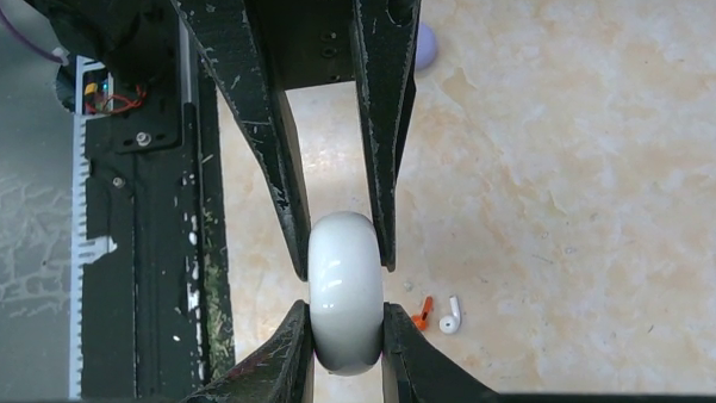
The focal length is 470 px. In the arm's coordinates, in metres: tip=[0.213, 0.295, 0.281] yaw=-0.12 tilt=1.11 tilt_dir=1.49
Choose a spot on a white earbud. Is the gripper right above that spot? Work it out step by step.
White earbud: pixel (452, 322)
Where the gripper would land: (356, 311)
Offset right in the image ≈ 0.059 m
Offset up in the image ≈ 0.017 m (as if seen from straight overhead; perspective puts the point's pixel below the landing spot)
Image right, in the arm's axes = (cos(yaw), sin(yaw)) = (cos(-0.12), sin(-0.12)) = (0.993, -0.120)
Image up, in the arm's axes = (-sin(yaw), cos(yaw)) = (0.120, 0.993)
Move = offset right * image right + offset up * image up = 0.059 * (0.993, -0.120) + 0.017 * (0.120, 0.993) = (0.061, 0.010) m
Goal = tip + move = (0.213, 0.295) + (0.061, 0.010) = (0.274, 0.305) m
Distance to move = sqrt(0.061^2 + 0.010^2) = 0.062 m
Lined up (within 0.02 m)? 0.062 >= 0.02, so no
